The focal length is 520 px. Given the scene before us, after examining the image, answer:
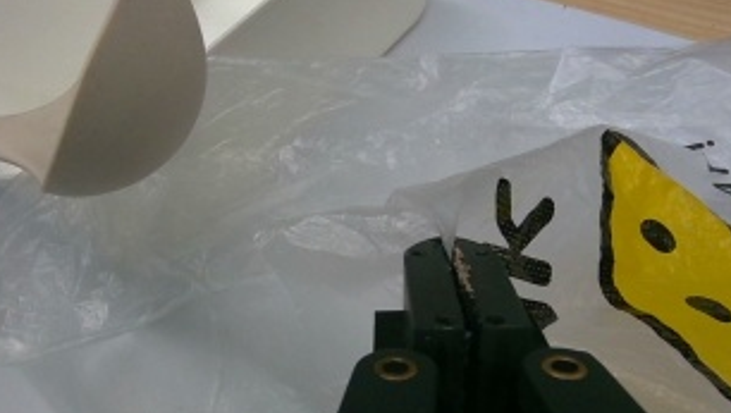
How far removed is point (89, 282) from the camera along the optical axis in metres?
0.29

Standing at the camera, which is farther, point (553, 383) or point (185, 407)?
point (185, 407)

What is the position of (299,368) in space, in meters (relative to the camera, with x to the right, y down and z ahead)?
(-0.030, 0.074, 0.235)

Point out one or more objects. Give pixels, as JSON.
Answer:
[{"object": "bag", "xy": [435, 206]}, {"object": "ladle bowl", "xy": [113, 79]}]

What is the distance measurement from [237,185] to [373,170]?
7.2 centimetres

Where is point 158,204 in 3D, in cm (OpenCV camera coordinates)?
(-11.0, -0.1, 28.5)

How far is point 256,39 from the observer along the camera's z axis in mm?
246

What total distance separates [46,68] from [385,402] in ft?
1.29

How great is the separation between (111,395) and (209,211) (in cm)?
10.1

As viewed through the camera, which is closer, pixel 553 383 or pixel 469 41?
pixel 553 383

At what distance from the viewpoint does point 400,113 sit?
281 millimetres

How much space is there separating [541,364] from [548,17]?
1.013 ft

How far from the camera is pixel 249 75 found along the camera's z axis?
0.26 metres

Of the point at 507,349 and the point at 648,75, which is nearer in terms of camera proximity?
the point at 507,349

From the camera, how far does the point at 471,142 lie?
0.879 feet

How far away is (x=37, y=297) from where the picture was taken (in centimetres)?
29.0

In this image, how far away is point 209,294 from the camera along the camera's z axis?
0.27m

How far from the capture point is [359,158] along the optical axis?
0.895ft
